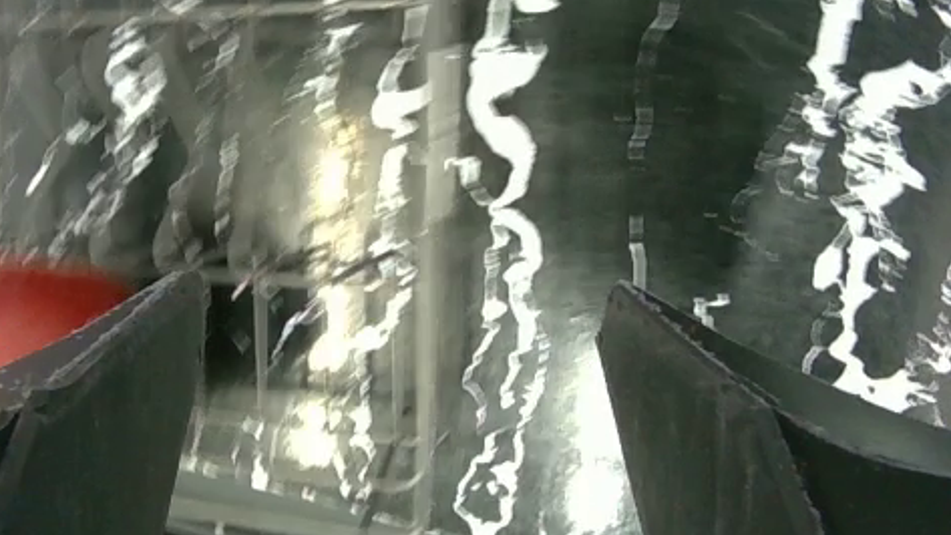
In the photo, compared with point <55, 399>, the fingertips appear higher.
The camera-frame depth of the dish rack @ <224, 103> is 348 millimetres.
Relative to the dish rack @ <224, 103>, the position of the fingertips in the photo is lower.
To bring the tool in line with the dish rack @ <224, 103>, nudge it left.
